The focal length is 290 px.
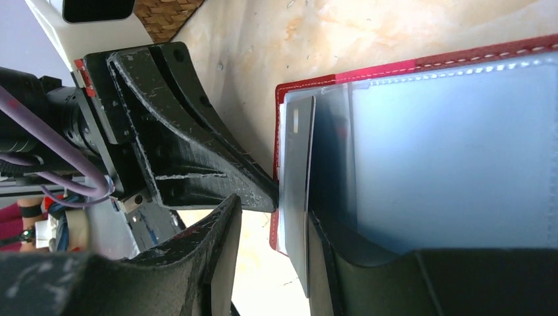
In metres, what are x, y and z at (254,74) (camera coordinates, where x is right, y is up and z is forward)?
(-0.017, 0.059, 0.197)

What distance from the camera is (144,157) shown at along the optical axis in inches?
6.87

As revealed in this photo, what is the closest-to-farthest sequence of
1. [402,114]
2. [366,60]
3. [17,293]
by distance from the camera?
[17,293] < [402,114] < [366,60]

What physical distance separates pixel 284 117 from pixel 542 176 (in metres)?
0.106

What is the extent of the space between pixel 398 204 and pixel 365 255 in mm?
50

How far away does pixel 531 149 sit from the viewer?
8.3cm

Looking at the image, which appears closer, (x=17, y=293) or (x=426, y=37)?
(x=17, y=293)

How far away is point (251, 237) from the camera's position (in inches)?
8.18

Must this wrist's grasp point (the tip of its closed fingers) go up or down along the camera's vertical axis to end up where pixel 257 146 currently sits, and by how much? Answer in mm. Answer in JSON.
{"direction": "up", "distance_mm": 30}

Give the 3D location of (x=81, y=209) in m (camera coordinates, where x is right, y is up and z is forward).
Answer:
(-0.519, -0.131, 0.740)

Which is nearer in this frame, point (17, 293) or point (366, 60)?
point (17, 293)

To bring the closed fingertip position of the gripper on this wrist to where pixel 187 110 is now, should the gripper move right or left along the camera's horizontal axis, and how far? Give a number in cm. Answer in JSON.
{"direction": "left", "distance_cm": 5.3}

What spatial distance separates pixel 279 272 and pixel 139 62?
15.1cm

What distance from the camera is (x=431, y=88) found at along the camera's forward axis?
0.104m

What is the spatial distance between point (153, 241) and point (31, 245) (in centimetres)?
124.8

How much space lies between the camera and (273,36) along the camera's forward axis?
18.1 centimetres

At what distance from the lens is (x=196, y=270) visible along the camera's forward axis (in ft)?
0.208

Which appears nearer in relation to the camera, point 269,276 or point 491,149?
point 491,149

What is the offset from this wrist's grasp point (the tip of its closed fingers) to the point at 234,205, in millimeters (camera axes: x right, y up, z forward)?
(-16, 1, -23)

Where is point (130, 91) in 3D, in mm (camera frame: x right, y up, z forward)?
(-85, 39, 161)

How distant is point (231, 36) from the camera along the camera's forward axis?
0.217 m

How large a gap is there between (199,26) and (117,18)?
97 millimetres

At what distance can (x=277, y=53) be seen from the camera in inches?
7.03

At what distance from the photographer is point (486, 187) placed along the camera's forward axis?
0.301 feet

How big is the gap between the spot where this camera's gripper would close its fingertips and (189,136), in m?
0.059

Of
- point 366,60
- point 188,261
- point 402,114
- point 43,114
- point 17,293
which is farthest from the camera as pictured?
point 43,114
